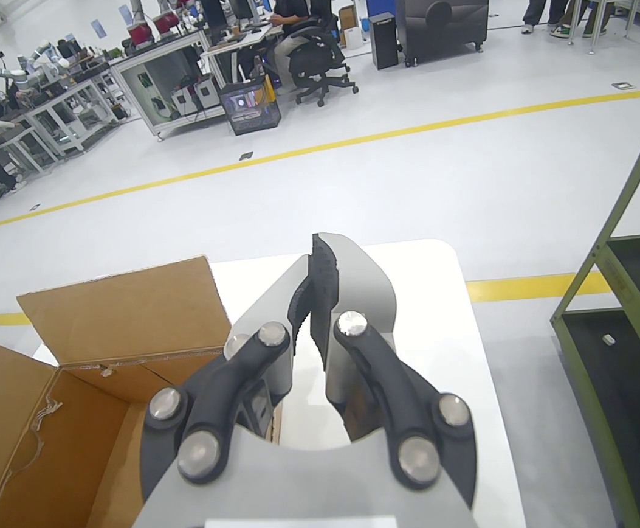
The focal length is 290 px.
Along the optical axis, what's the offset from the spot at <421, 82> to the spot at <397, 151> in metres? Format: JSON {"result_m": -0.71}
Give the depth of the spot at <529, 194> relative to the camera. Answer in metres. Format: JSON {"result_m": 1.50}
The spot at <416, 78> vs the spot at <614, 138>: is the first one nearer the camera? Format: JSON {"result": false}
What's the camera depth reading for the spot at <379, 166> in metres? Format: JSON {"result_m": 1.96}
